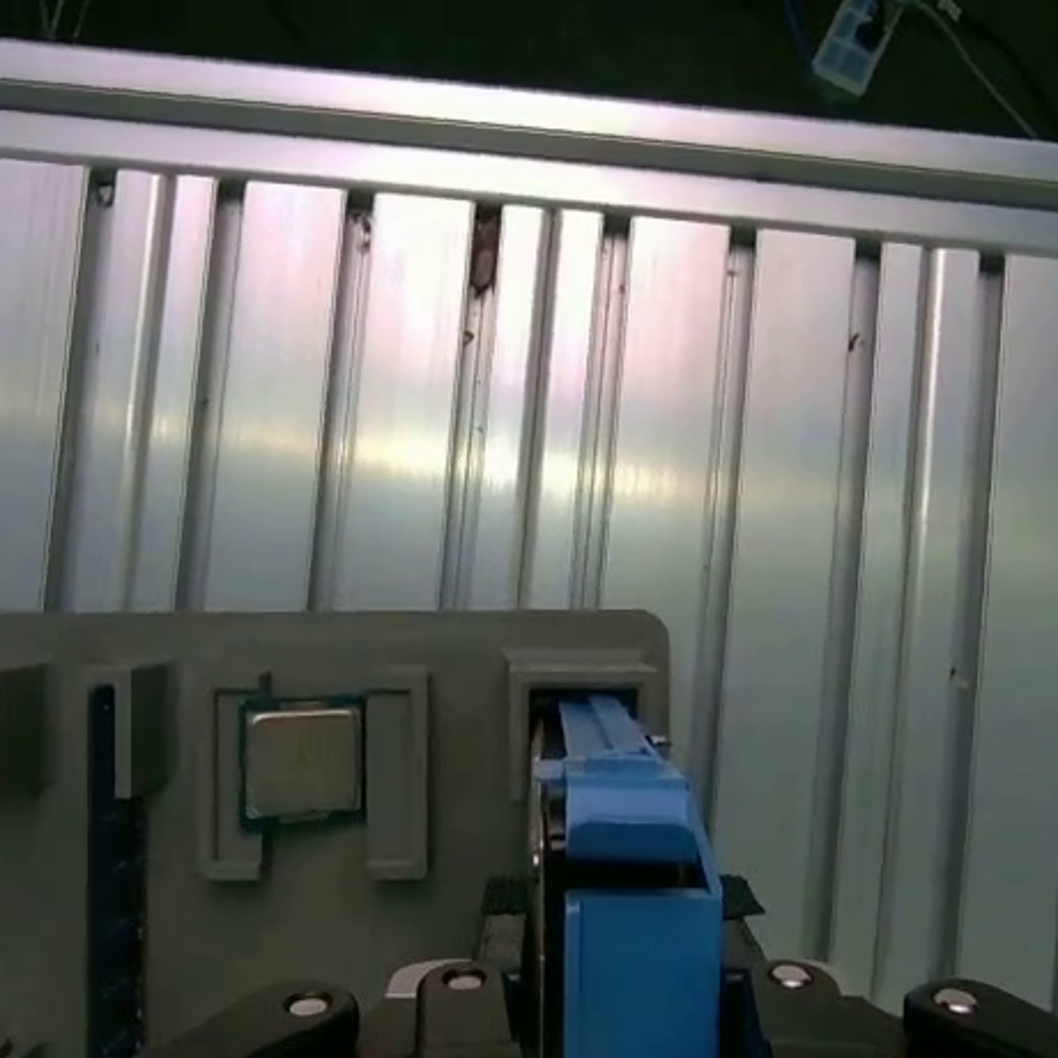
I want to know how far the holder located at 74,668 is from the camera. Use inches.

10.4 in

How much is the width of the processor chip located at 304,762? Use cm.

3.2 cm

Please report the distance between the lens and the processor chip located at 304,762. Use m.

0.258 m

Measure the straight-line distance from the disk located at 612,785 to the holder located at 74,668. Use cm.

19.9 cm

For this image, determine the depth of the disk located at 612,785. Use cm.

13.1 cm

